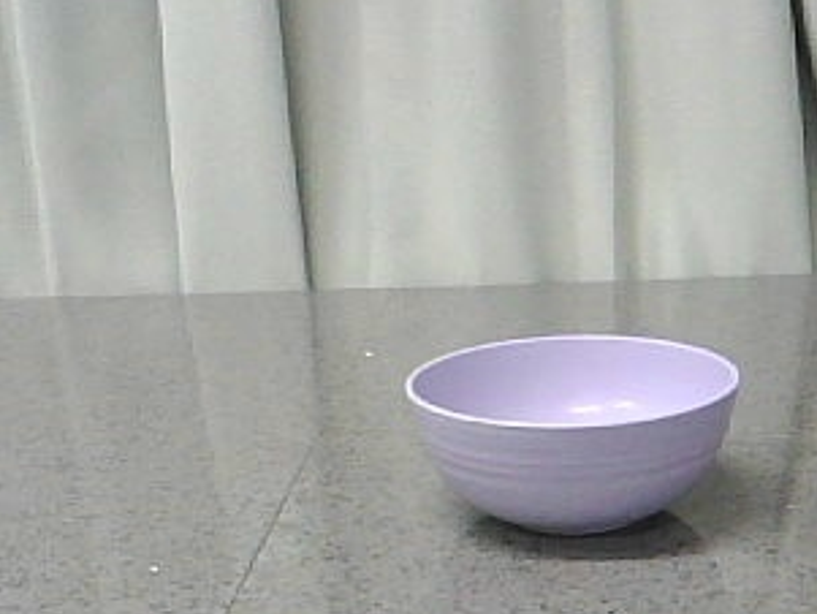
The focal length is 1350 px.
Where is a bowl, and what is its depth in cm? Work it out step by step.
Pixel: (557, 433)
Edges: (422, 434), (723, 434)
Size in pixels = 723 - 422 = 301 px
Physical size: about 11.5 cm
Distance = focal length * physical size / size in pixels = 1350 * 11.5 / 301 = 51.6 cm
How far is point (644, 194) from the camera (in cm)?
102.6
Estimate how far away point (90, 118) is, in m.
0.985
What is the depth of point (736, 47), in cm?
97.8
